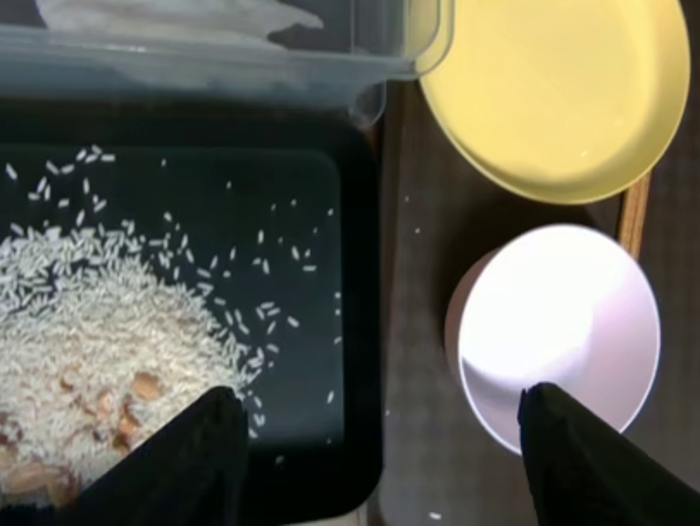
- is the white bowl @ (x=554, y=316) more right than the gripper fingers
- Yes.
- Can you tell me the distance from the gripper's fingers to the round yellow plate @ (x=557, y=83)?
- 29.7 cm from the fingertips.
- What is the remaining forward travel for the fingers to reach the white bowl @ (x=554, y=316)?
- Around 20.4 cm forward.
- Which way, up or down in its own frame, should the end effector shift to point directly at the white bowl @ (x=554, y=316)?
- Move the gripper down.
